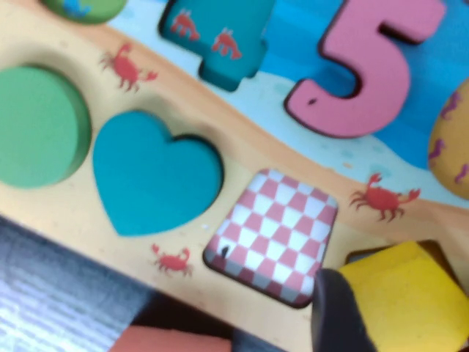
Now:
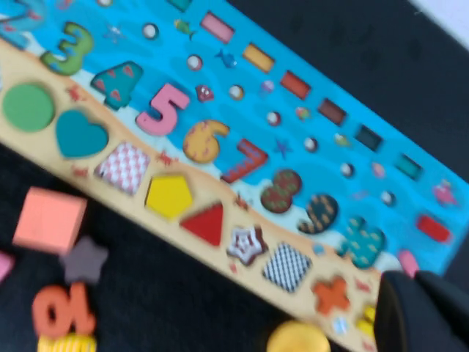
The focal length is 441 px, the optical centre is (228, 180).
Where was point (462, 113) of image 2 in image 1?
out of view
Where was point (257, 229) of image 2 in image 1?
out of view
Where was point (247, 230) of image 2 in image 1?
out of view
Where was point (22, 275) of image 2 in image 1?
out of view
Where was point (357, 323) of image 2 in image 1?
out of view
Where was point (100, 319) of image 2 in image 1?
out of view
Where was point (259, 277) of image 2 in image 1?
out of view
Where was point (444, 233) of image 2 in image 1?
out of view
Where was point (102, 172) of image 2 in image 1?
[222, 254]
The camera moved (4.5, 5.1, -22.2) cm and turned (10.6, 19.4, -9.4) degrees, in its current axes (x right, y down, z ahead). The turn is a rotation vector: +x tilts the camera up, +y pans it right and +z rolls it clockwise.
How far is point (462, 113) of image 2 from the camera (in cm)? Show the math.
Match in image 1: out of view, so can't triangulate
Estimated depth ≈ 41.4 cm
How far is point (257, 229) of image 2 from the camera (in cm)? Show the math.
Match in image 1: out of view, so can't triangulate
Estimated depth ≈ 37.3 cm
